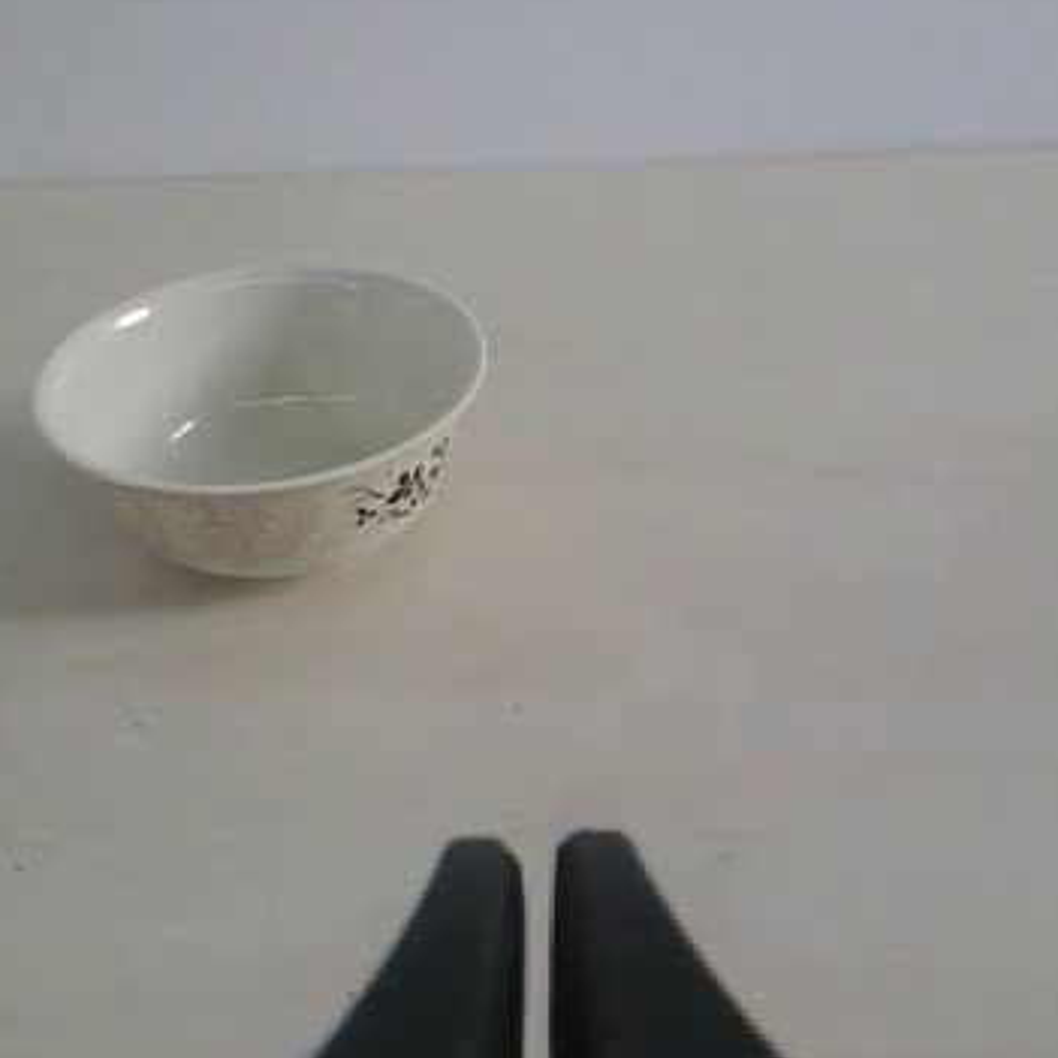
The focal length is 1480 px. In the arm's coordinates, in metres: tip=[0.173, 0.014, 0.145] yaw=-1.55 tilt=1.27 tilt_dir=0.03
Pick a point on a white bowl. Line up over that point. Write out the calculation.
White bowl: pixel (263, 417)
Where the gripper would land: below the image
Offset right in the image ~ -0.090 m
Offset up in the image ~ 0.323 m
Image right, in the arm's axes = (cos(yaw), sin(yaw)) = (cos(-1.55), sin(-1.55)) = (0.021, -1.000)
Image up, in the arm's axes = (-sin(yaw), cos(yaw)) = (1.000, 0.021)
Move = offset right * image right + offset up * image up = -0.090 * (0.021, -1.000) + 0.323 * (1.000, 0.021) = (0.321, 0.097) m
New position = tip + move = (0.173, 0.014) + (0.321, 0.097) = (0.494, 0.111) m
Distance to move = sqrt(0.321**2 + 0.097**2) = 0.335 m
Lined up before moving (within 0.02 m)? 0.335 >= 0.02, so no
